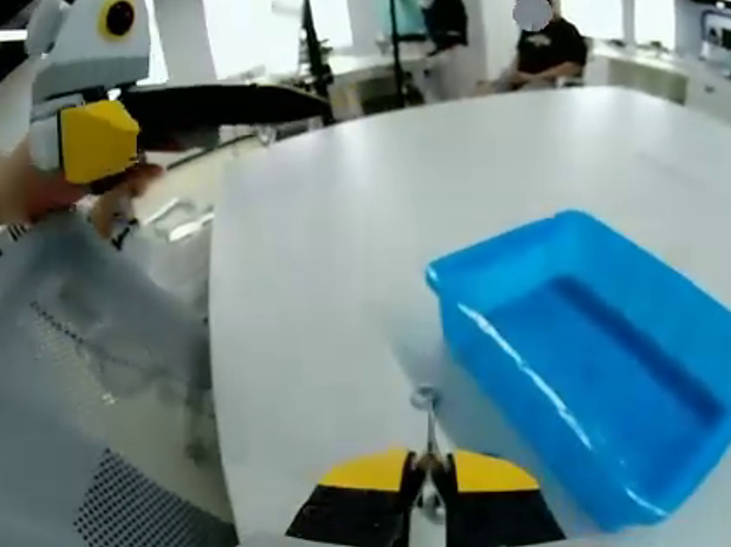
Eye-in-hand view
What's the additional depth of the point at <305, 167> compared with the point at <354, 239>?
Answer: about 19.6 centimeters
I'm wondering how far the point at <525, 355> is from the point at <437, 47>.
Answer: about 228.9 centimeters
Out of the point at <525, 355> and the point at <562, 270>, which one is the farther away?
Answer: the point at <562, 270>
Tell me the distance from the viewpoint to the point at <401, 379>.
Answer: about 20.6 centimeters
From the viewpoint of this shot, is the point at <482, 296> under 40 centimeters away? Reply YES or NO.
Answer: YES
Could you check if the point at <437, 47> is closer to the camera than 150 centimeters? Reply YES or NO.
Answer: NO
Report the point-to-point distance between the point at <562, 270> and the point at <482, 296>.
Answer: about 7.0 centimeters
